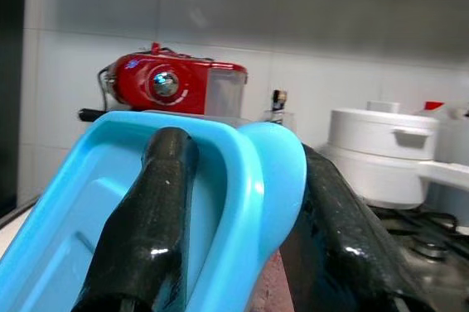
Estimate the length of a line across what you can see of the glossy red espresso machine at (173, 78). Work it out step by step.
Real size ≈ 30.8 cm
Edge pixels: (98, 74), (245, 82)
Size in the image = √((245 - 98)² + (82 - 74)²) = 147 px
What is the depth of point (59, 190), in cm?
15.7
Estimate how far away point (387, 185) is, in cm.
58.7
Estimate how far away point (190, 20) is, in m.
0.85
